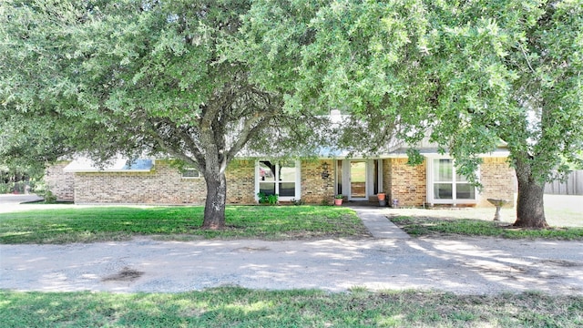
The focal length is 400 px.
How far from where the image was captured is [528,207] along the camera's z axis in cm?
1148

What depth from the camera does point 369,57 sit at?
5.40 m

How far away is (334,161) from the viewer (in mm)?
19484

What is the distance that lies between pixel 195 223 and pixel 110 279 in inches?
243

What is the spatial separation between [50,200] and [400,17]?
22.9 metres

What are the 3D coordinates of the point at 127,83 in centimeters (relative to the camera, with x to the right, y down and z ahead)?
(-291, -143, 705)

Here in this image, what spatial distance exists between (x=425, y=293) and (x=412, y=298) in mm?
319

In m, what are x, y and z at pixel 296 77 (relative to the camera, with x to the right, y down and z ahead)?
(0.08, -1.37, 6.32)

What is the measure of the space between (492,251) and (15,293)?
340 inches

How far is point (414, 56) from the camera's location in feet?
17.8

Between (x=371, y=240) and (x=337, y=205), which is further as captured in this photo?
(x=337, y=205)

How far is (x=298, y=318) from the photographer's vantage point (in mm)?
4559

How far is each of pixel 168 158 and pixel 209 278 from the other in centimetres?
899

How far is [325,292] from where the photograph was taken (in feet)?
18.1

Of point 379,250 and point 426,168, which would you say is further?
point 426,168

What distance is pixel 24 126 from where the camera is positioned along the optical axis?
752 cm

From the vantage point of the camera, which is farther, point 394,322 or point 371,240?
point 371,240

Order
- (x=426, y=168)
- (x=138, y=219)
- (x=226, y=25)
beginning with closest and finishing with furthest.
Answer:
(x=226, y=25)
(x=138, y=219)
(x=426, y=168)

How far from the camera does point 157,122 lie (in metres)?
10.6

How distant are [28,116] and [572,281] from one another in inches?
393

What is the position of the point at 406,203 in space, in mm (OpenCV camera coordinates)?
(5210, 1792, 17938)

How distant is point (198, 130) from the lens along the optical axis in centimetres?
1165

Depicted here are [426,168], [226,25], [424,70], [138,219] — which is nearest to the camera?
[424,70]
